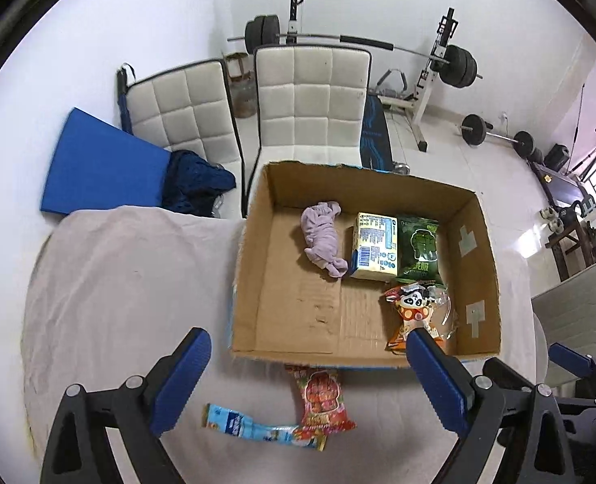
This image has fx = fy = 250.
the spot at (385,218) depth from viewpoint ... 359 millimeters
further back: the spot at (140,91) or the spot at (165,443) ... The spot at (140,91)
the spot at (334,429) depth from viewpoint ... 250 millimeters
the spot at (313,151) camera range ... 928 millimeters
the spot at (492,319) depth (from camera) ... 242 millimeters
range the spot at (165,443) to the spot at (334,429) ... 255 millimeters
